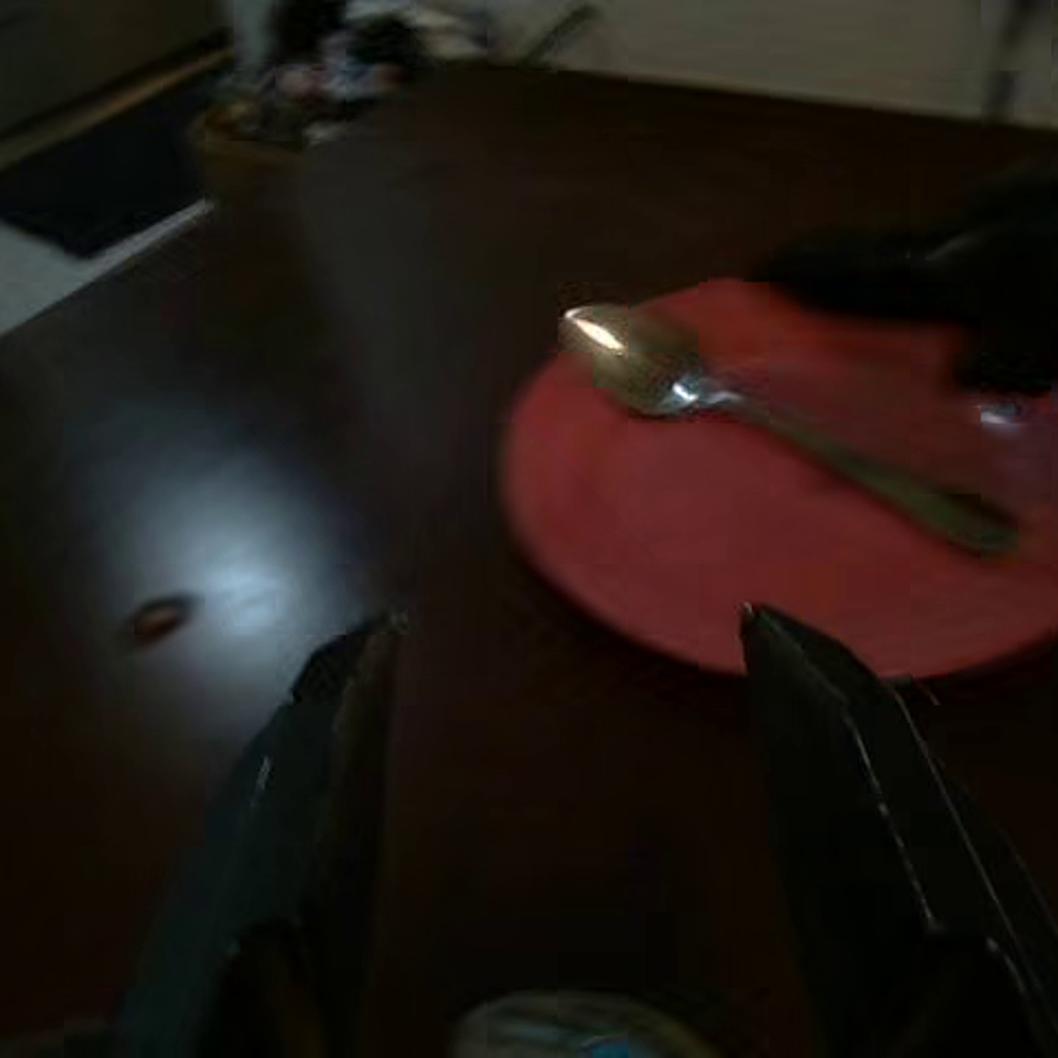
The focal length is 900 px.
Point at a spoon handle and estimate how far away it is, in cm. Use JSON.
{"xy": [964, 519], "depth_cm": 30.1}
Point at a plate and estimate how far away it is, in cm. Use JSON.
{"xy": [675, 523], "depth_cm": 32.8}
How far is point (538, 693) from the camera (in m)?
0.285
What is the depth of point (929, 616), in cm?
27.3
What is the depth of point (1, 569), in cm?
36.6
